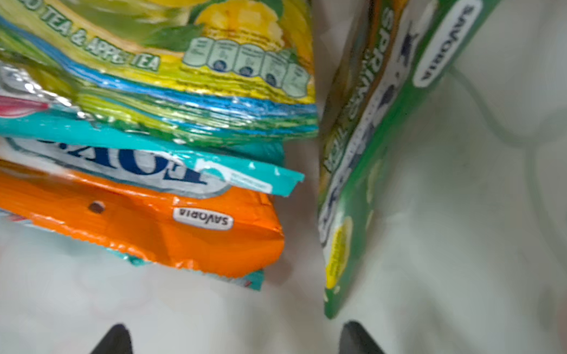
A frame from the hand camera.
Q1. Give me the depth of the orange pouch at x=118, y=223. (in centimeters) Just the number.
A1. 13.6

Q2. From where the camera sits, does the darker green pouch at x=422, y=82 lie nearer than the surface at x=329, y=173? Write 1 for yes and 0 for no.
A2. 1

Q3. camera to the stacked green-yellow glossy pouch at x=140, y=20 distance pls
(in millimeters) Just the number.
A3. 122

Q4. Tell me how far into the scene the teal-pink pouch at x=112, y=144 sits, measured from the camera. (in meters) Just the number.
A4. 0.122

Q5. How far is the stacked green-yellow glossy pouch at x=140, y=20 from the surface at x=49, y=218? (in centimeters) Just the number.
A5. 7.8

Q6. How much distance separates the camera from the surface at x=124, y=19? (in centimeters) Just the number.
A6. 12.1

